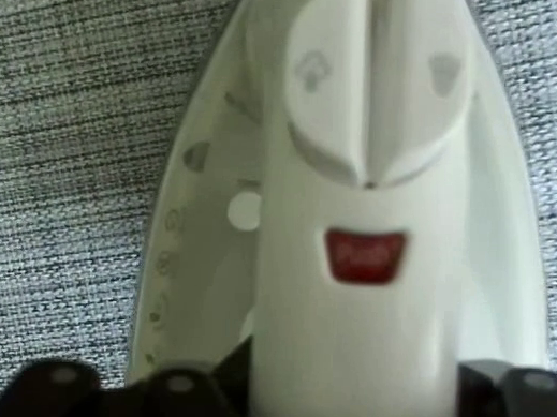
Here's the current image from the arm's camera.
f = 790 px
Comparing pixel 288,414 with pixel 141,204, the object at greater depth is pixel 141,204.
The range from the camera to pixel 5,35 is 277 mm.
The photo places pixel 115,194 at a depth of 280 mm.
